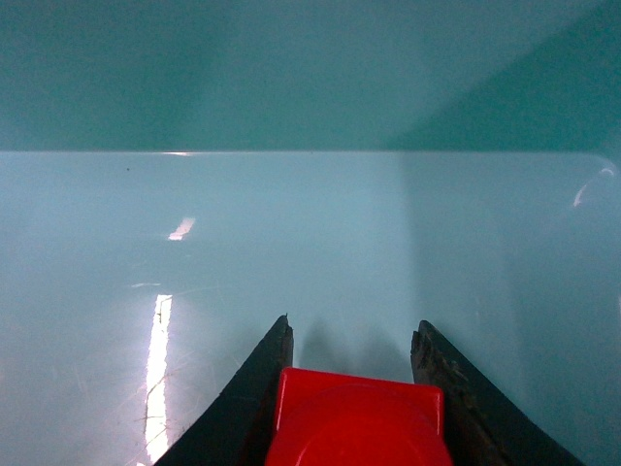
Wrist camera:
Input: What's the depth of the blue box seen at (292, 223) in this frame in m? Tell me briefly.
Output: 0.128 meters, roughly.
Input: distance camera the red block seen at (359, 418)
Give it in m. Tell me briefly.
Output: The camera is 0.065 meters from the red block seen at (359, 418).
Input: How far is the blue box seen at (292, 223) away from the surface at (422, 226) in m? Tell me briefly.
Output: It comes to 0.042 meters.
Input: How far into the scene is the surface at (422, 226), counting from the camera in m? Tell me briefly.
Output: 0.124 meters from the camera.
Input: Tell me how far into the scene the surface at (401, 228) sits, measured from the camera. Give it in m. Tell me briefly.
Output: The depth is 0.124 meters.
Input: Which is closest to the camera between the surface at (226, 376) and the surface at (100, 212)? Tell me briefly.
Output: The surface at (226, 376) is closest.
